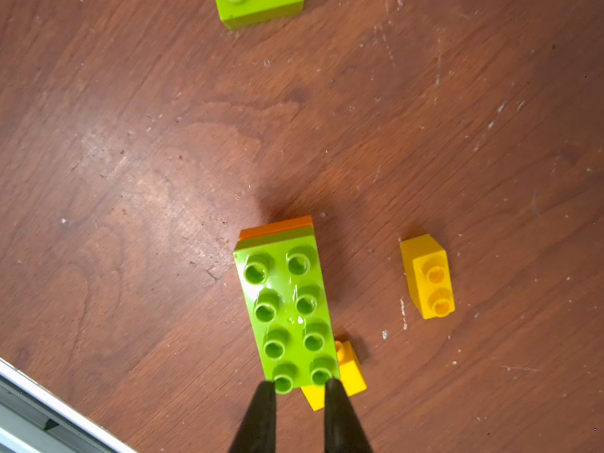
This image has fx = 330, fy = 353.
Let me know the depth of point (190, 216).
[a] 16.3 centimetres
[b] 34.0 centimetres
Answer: [a]
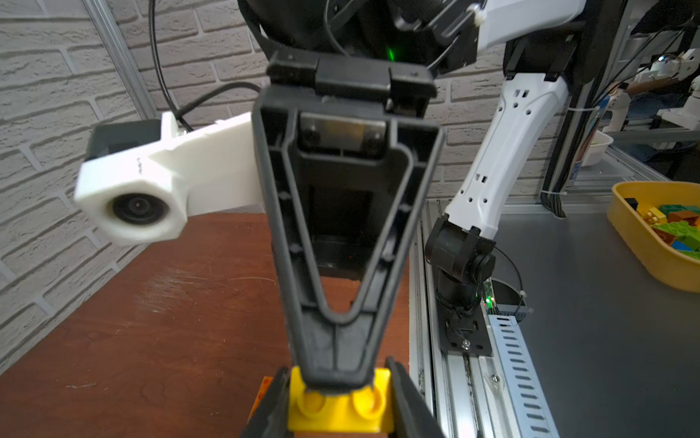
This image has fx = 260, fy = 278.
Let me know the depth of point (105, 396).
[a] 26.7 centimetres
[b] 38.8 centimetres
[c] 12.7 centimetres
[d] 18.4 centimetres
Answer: [b]
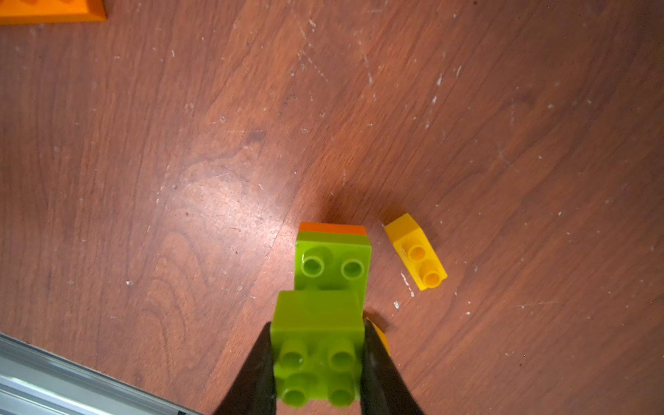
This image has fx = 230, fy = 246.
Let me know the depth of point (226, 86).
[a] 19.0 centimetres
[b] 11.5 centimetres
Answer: [b]
